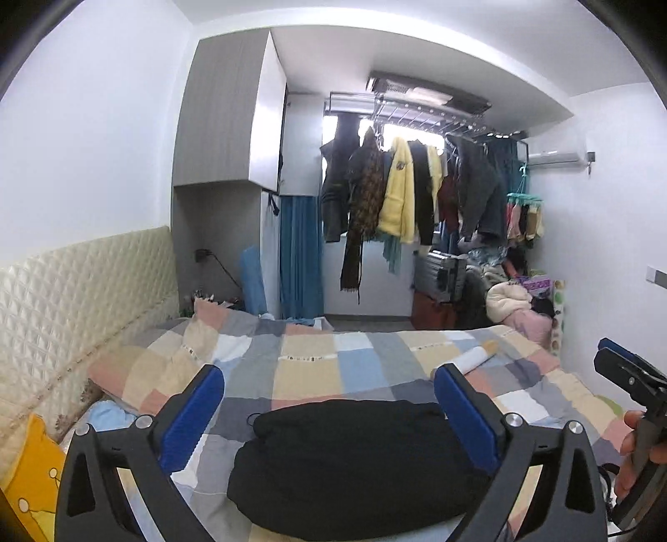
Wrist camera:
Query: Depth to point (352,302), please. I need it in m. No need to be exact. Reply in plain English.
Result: Its depth is about 2.7 metres.
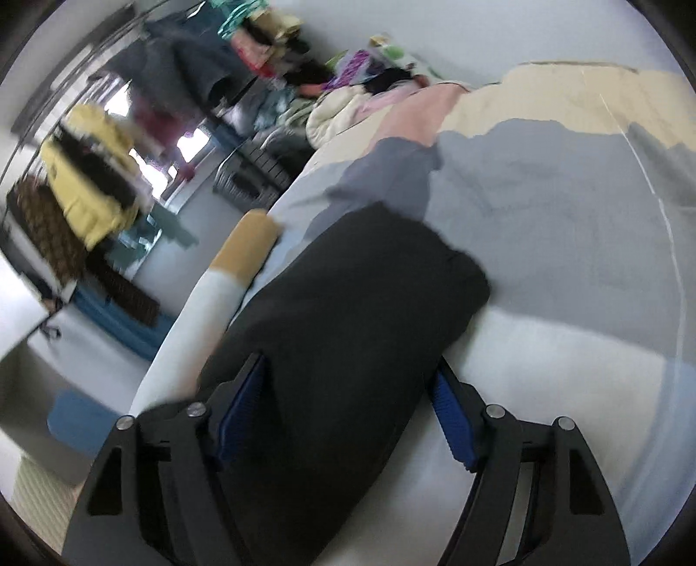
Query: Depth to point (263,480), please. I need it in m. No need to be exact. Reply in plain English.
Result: Its depth is about 0.1 metres.
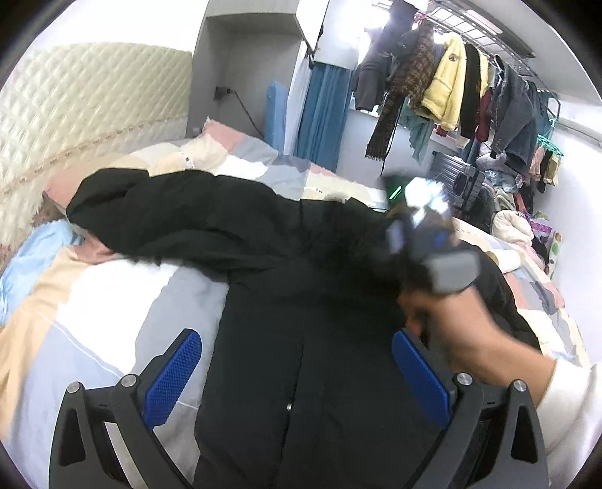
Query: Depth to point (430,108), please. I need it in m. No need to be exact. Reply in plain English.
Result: Its depth is about 0.9 metres.
